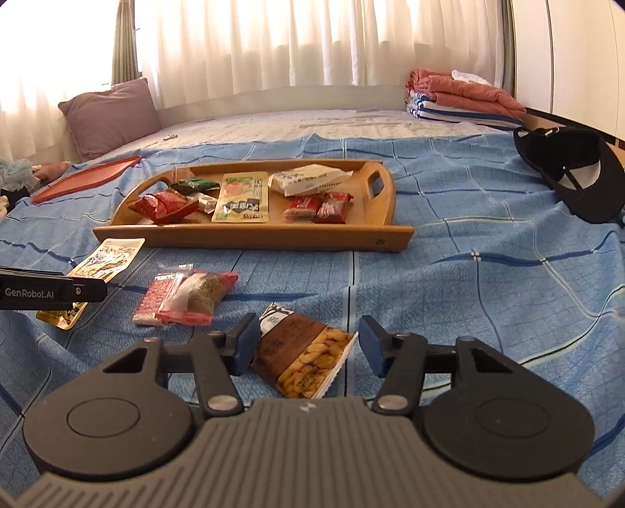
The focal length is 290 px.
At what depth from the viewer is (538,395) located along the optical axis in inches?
1.84

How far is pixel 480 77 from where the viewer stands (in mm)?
1290

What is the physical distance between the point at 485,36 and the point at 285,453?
197.0 centimetres

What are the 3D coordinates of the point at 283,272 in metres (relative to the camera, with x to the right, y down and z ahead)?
(-0.023, 0.020, 0.255)

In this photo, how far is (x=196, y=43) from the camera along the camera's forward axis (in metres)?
1.342

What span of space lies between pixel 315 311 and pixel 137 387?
15.0cm

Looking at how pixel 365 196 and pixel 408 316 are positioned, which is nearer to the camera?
pixel 408 316

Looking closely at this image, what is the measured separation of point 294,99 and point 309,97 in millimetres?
84

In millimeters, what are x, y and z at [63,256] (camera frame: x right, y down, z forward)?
(-331, 10, 288)

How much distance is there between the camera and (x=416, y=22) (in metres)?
1.194

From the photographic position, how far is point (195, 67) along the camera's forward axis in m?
1.428

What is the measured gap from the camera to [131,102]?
1.309 meters

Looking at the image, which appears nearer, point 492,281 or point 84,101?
point 492,281

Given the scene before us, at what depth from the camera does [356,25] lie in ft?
3.971

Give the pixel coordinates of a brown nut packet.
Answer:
(309, 352)

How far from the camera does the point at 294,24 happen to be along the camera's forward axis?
1.255 meters

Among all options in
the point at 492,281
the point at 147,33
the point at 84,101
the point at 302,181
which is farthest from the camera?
the point at 147,33

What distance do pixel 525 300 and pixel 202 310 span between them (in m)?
0.256
